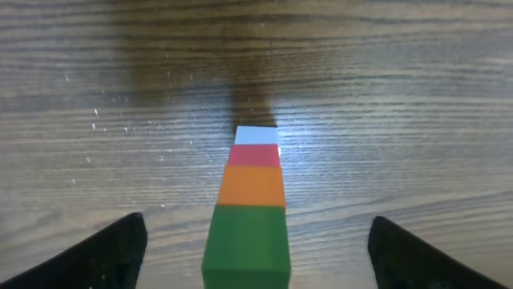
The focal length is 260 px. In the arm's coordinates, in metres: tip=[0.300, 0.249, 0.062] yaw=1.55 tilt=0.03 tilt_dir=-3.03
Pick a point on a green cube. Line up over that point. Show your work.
Green cube: at (246, 258)
Where the gripper would land: (258, 139)
Gap right in the image ≈ -0.002 m
Gap up in the image ≈ 0.009 m, after correcting for the viewing angle (in raw pixels, the point is below the landing spot)
Image right, in the arm's axes = (cos(yaw), sin(yaw)) = (cos(1.55), sin(1.55)) = (0.021, 1.000)
Image up, in the arm's axes = (-sin(yaw), cos(yaw)) = (-1.000, 0.021)
Move = gap right × image right + gap up × image up = -0.002 × (0.021, 1.000) + 0.009 × (-1.000, 0.021) = (-0.009, -0.002) m
Target = tip + move = (0.300, 0.249) + (-0.009, -0.002) = (0.291, 0.247) m
Length of the move = √((-0.009)² + (-0.002)²) = 0.009 m
Lined up before moving (within 0.02 m)? 0.009 < 0.02, so yes
